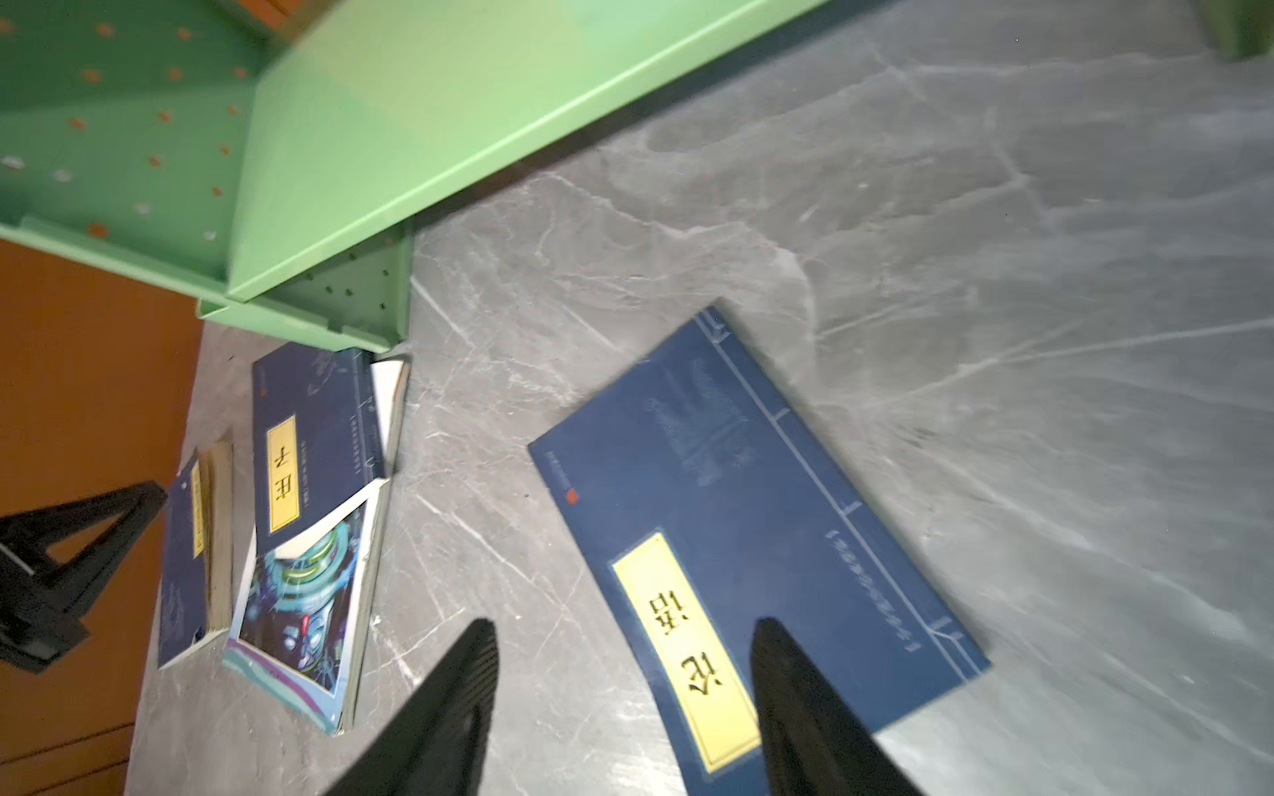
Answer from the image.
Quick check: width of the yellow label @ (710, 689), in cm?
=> ~3.1 centimetres
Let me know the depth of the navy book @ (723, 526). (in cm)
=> ~22.1 centimetres
